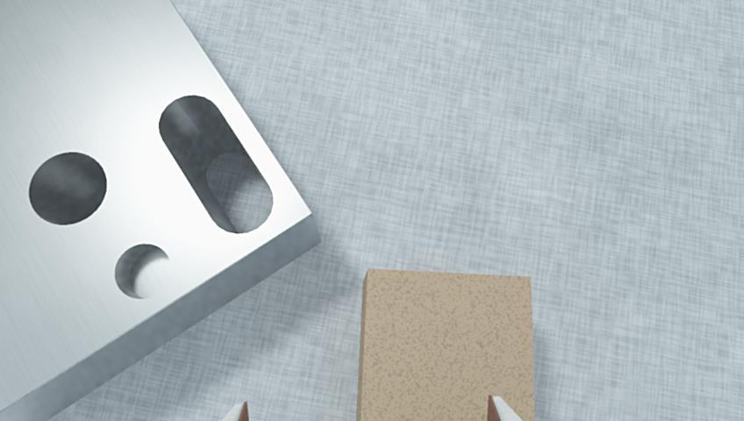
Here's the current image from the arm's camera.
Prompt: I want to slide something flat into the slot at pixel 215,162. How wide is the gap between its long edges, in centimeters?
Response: 2.6

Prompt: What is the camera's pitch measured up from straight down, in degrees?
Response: 13

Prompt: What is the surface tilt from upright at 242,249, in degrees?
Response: 90

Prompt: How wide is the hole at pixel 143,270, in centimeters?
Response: 2.1

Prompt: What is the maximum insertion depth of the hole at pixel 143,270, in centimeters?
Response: 1.4

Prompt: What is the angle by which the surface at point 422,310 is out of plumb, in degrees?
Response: 90

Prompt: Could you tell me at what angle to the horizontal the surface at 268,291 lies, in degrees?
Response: 0

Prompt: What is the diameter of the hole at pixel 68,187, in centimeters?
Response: 2.9

